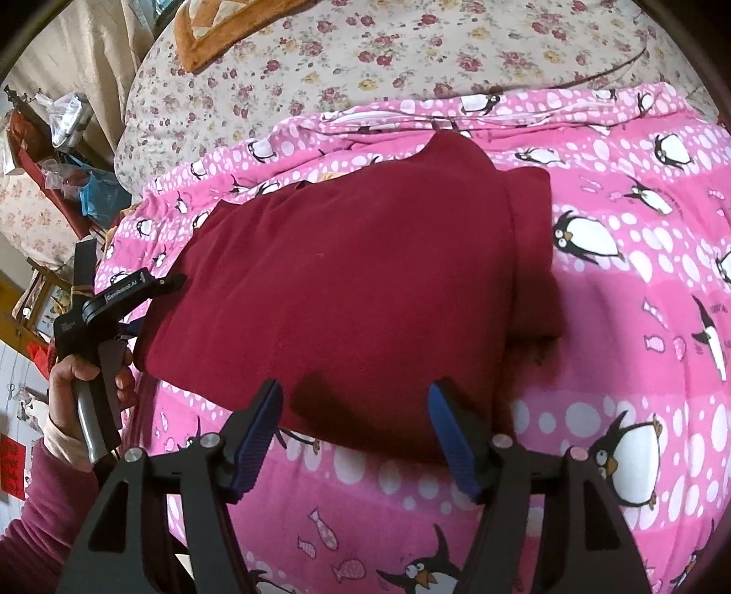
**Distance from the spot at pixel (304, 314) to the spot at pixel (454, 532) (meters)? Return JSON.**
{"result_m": 0.142}

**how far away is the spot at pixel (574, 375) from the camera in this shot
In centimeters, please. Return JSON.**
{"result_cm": 10.2}

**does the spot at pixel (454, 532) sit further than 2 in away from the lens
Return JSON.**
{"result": true}

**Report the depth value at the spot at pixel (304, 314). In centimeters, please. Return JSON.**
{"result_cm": 16.0}

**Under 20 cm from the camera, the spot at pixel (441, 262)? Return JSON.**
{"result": true}

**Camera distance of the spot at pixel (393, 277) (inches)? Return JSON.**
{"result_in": 5.9}

